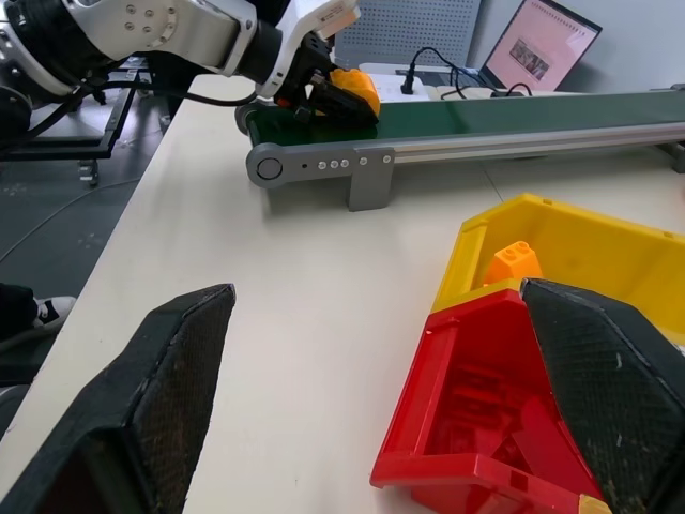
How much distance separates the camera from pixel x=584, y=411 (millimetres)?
76
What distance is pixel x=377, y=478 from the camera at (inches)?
8.1
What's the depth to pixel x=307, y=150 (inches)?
14.6
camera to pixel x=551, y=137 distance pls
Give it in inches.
17.8
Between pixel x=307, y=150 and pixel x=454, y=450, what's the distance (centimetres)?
25.9
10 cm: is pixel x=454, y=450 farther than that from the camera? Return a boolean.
true
